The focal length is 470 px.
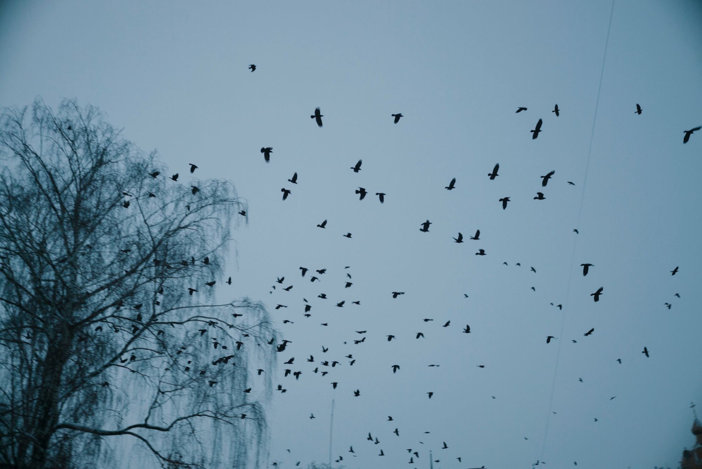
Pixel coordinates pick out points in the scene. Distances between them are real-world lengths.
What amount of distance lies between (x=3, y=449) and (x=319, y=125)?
9056mm

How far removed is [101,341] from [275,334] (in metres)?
4.02

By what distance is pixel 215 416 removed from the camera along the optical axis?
34.9 feet

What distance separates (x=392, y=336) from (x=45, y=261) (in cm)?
1382

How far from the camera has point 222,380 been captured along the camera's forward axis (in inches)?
430

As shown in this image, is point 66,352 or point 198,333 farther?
point 198,333

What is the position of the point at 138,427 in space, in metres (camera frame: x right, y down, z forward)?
(-4.72, 4.29, 10.38)

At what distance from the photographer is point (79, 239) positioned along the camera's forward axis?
1034cm

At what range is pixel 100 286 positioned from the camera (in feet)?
33.6

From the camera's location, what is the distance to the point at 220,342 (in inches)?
445

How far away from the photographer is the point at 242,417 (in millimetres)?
10820

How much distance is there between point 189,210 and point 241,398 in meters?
4.79

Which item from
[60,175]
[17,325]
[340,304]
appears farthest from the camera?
[340,304]

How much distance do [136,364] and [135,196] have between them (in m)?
3.93

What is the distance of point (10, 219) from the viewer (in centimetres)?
973

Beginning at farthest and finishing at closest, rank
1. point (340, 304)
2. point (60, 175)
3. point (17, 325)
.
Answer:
1. point (340, 304)
2. point (60, 175)
3. point (17, 325)

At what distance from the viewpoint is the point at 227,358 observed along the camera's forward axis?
36.0 feet

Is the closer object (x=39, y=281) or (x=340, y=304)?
(x=39, y=281)

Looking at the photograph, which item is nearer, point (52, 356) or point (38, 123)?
point (52, 356)

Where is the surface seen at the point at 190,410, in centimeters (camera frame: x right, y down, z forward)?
(-360, 394, 1048)

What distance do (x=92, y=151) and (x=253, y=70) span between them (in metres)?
5.21

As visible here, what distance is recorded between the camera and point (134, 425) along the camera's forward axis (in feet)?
33.6

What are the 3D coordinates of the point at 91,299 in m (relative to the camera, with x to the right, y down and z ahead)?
(-5.60, 1.41, 10.10)
